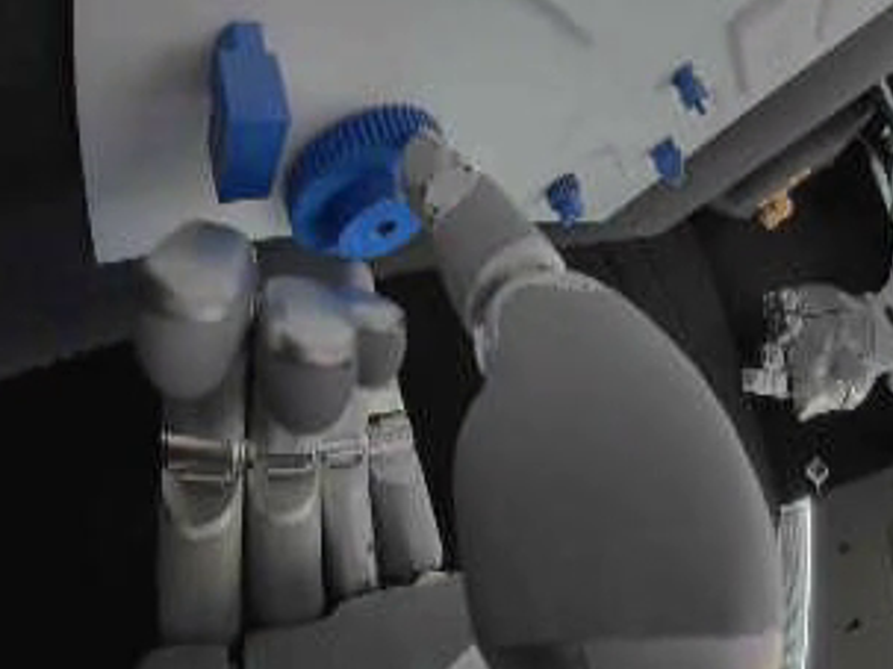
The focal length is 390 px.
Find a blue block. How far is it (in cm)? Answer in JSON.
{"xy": [246, 104], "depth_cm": 6.2}
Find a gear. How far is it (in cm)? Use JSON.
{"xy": [361, 181], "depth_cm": 11.8}
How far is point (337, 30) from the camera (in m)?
0.082
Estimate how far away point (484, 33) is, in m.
0.102
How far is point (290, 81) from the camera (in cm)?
8.8
